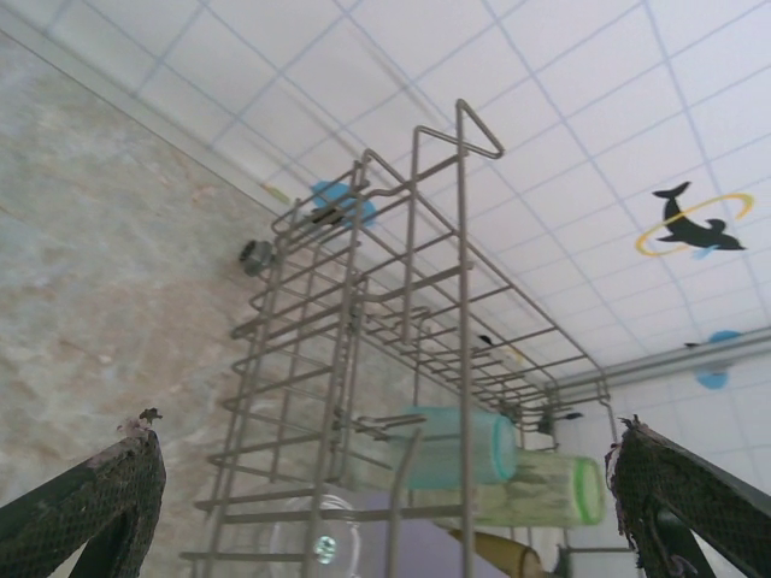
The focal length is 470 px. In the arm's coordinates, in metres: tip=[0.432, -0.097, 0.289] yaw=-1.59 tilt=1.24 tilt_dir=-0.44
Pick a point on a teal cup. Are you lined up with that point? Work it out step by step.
Teal cup: at (452, 449)
Spot straight below the gripper: left of the picture
Error right in the picture: about 0.277 m
Error up in the picture: about 0.076 m
Picture right, in the arm's axes = (cos(yaw), sin(yaw)) = (cos(-1.59), sin(-1.59)) = (-0.019, -1.000)
Picture up, in the arm's axes = (-sin(yaw), cos(yaw)) = (1.000, -0.019)
Move = error right * picture right + error up * picture up = 0.277 * (-0.019, -1.000) + 0.076 * (1.000, -0.019) = (0.071, -0.278) m
Goal = tip + move = (0.432, -0.097) + (0.071, -0.278) = (0.503, -0.375) m
Distance to move = sqrt(0.071^2 + (-0.278)^2) = 0.287 m
Lined up (within 0.02 m)? 0.287 >= 0.02, so no
